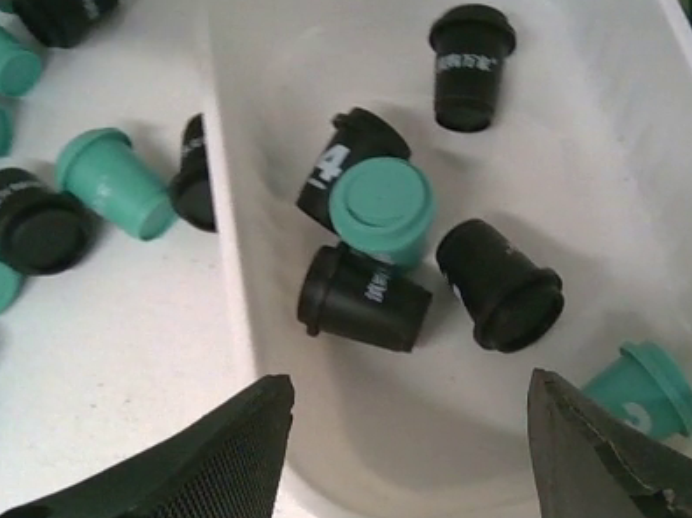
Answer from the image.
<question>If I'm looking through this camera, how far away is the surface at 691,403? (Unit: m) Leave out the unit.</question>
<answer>0.203</answer>
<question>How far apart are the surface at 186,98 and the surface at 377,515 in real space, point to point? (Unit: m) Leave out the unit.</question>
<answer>0.218</answer>
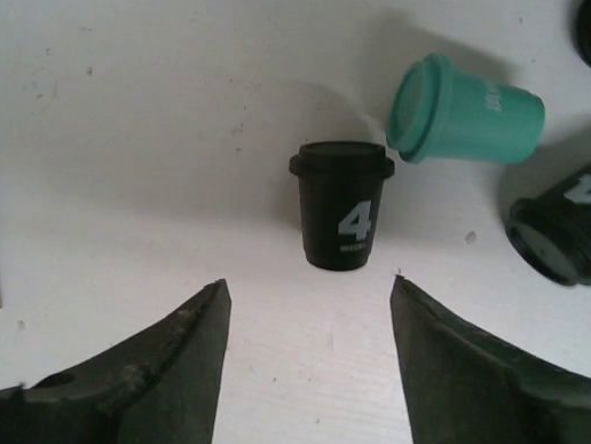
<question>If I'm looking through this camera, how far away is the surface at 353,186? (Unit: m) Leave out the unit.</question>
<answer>0.148</answer>
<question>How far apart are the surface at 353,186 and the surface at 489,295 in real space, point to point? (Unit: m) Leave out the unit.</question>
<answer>0.079</answer>
